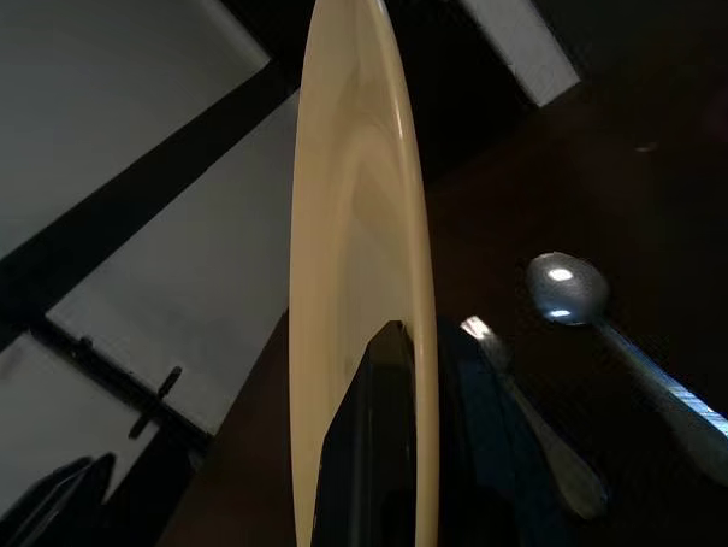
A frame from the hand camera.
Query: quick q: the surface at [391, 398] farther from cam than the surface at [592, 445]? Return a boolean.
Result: false
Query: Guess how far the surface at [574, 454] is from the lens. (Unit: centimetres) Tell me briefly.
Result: That's 24.2 centimetres.
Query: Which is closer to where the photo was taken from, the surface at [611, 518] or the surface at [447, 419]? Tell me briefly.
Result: That would be the surface at [447, 419].
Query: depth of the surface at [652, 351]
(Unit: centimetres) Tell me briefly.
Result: I'd estimate 24.9 centimetres.
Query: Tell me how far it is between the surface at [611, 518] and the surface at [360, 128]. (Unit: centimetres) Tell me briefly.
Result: Close to 19.5 centimetres.
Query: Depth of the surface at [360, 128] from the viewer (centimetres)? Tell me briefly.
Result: Depth: 15.5 centimetres.
